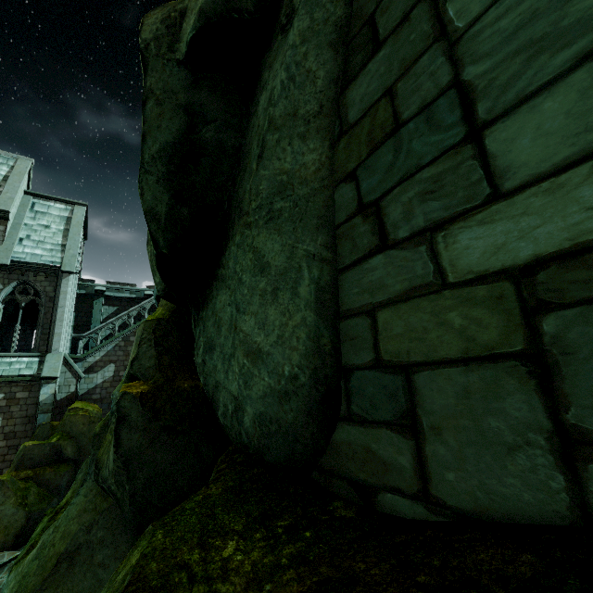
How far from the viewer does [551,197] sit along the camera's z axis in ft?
4.86

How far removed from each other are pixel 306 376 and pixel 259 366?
65 centimetres

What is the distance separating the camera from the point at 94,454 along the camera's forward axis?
6660mm

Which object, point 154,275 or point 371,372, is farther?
point 154,275

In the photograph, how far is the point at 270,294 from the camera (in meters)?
3.28

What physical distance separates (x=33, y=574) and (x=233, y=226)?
7.72 meters

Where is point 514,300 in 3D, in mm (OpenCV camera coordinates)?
(1156, 22, 1571)

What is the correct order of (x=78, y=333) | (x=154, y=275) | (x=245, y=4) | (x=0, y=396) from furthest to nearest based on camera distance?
(x=78, y=333)
(x=0, y=396)
(x=154, y=275)
(x=245, y=4)

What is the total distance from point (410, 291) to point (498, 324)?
590mm

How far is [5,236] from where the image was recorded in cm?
1794

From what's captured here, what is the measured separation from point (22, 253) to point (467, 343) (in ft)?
78.8

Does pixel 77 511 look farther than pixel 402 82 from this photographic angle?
Yes

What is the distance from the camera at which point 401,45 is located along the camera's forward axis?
7.80 feet

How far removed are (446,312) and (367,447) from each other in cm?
121

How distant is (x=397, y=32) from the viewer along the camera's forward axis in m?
2.42

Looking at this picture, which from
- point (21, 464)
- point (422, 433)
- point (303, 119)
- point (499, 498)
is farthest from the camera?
point (21, 464)

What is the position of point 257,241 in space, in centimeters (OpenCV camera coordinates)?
(-48, -67, 362)

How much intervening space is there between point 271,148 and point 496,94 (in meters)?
2.33

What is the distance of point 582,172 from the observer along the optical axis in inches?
54.9

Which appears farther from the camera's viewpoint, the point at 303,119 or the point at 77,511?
the point at 77,511

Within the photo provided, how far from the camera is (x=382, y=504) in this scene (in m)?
2.13

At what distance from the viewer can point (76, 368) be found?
17.9 metres

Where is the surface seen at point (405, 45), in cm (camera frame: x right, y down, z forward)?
(86, -198, 235)
